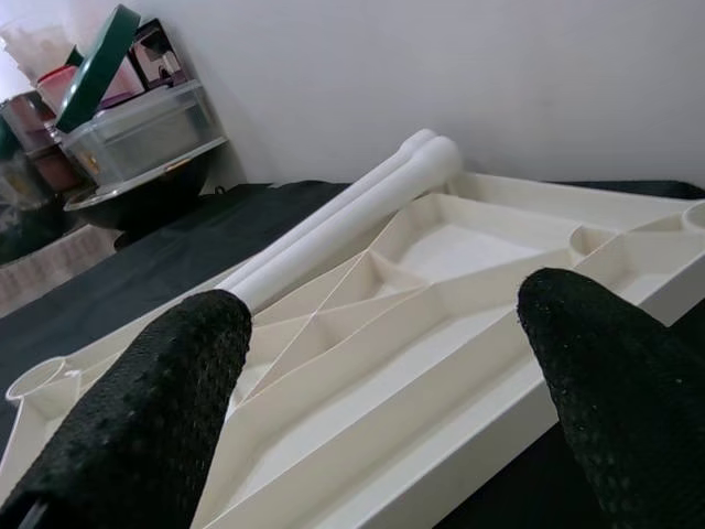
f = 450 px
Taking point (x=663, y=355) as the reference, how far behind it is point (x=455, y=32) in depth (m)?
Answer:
0.441
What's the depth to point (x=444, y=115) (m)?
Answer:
0.569
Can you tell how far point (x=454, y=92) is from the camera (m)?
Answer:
0.543
